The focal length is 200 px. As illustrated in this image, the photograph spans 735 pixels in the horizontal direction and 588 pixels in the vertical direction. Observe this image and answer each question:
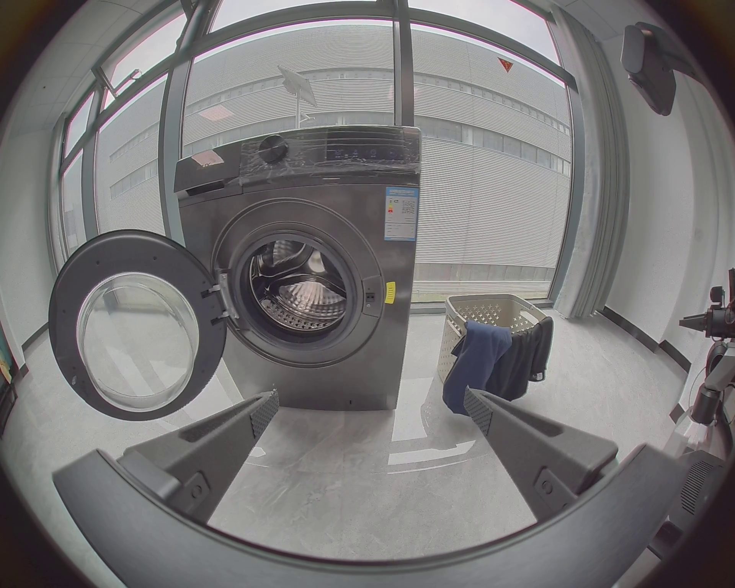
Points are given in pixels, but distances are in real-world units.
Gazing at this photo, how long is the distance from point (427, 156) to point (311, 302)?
3.391 feet

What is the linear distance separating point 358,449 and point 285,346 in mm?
401

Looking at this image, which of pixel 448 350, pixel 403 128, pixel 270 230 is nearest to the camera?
pixel 403 128

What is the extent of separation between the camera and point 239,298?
47.0 centimetres

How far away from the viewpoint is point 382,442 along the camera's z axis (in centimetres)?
55.0

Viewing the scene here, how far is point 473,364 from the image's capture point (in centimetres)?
52.4

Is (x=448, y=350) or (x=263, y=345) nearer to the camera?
(x=263, y=345)

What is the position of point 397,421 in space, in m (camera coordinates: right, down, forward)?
(0.108, 0.453, 0.622)

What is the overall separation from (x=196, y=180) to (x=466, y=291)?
1536 millimetres

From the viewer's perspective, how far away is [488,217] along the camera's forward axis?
114.7cm

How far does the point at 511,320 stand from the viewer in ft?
2.534

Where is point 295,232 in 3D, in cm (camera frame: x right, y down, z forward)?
(-15.4, -13.0, 40.6)

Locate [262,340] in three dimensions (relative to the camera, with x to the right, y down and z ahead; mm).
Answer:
(-301, 137, 527)

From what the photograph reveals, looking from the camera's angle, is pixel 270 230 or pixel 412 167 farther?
pixel 270 230

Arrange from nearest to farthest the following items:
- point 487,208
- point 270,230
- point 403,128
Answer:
point 403,128 < point 270,230 < point 487,208

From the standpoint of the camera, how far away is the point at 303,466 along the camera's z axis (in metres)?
0.466

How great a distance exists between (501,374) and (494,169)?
4.013ft

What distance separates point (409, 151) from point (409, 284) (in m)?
0.282

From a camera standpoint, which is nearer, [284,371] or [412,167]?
[412,167]

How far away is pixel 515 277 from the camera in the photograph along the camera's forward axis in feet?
4.397

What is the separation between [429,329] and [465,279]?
483mm

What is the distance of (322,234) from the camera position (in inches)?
16.25

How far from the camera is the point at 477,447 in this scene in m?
0.499
